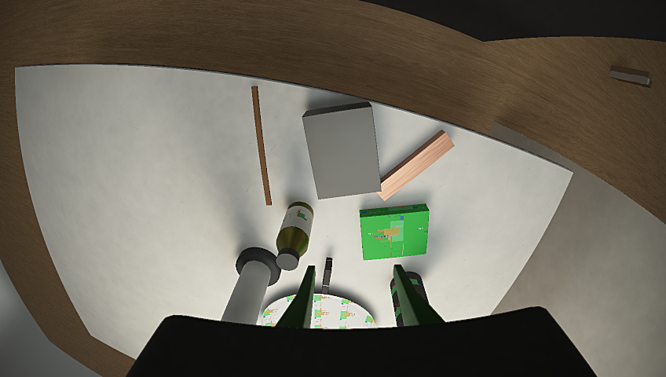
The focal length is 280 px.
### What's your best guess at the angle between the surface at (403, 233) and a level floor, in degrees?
0 degrees.

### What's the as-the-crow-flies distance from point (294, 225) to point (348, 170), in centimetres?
11.1cm.

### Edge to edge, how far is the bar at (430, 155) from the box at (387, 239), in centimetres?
2.2cm.

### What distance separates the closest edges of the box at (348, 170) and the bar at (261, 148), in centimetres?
7.2cm.

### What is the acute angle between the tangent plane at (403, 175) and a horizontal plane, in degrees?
0 degrees.

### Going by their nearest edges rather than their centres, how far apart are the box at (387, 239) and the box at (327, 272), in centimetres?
5.7cm.

